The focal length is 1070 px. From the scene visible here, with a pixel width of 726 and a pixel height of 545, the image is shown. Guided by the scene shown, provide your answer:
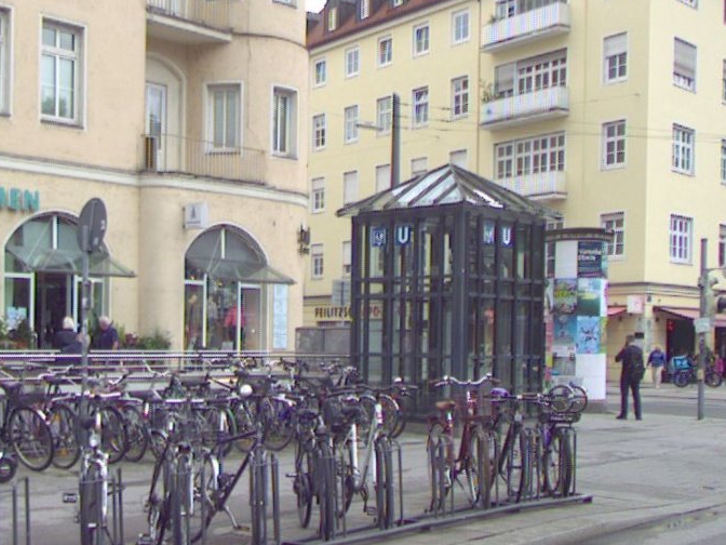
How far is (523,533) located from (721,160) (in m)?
45.6

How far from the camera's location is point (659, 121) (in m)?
46.5

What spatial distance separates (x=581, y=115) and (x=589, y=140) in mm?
1109

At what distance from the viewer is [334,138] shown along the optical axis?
61161mm

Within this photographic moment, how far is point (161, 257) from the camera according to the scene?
25.0 m

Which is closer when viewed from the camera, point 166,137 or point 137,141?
point 137,141

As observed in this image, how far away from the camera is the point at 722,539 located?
902cm

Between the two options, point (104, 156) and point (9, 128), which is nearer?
point (9, 128)

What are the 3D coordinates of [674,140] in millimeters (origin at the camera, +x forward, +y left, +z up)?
(47579, -12407, 5129)

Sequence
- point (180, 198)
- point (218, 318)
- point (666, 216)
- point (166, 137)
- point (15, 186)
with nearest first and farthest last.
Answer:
1. point (15, 186)
2. point (180, 198)
3. point (166, 137)
4. point (218, 318)
5. point (666, 216)

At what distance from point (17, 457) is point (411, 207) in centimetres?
876

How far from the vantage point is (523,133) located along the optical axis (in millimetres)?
50958

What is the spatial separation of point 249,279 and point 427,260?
8728 millimetres

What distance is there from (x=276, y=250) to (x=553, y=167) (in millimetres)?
23459

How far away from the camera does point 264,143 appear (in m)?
27.8

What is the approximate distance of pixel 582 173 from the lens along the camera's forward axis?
48.5 meters

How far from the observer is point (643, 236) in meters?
46.2

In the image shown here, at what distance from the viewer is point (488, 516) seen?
901 centimetres

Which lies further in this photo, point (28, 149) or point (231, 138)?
point (231, 138)

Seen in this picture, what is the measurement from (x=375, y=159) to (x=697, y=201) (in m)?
16.6

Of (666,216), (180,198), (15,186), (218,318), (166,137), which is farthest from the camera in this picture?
(666,216)

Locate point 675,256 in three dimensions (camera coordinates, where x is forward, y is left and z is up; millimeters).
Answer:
(47476, -12538, 504)

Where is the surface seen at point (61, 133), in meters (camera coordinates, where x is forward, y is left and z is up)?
(23.41, 6.73, 3.00)
